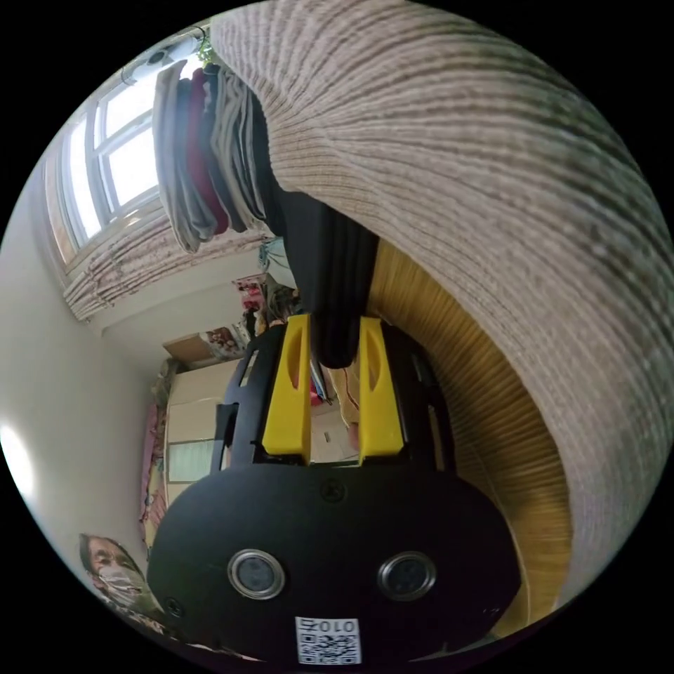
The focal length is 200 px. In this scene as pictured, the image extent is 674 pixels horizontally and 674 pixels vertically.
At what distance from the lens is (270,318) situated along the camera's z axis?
5.408 ft
